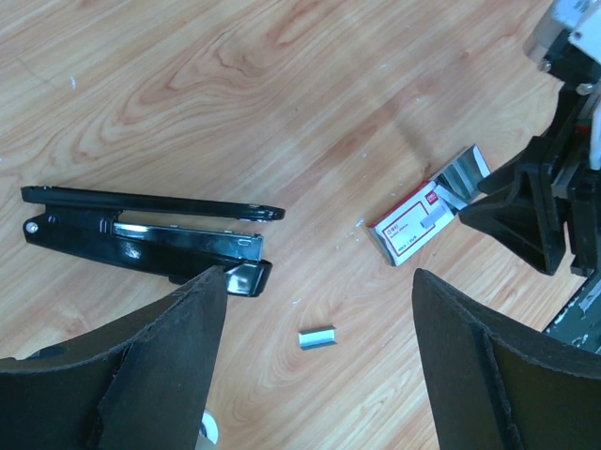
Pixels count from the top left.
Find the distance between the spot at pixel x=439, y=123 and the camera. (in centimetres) 34.2 centimetres
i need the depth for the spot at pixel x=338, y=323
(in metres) 0.322 metres
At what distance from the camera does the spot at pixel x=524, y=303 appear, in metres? 0.378 metres
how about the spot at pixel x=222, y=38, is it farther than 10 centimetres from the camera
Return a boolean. true
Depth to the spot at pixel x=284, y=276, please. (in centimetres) 30.8 centimetres
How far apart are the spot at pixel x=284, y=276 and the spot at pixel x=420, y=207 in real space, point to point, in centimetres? 12.3 centimetres
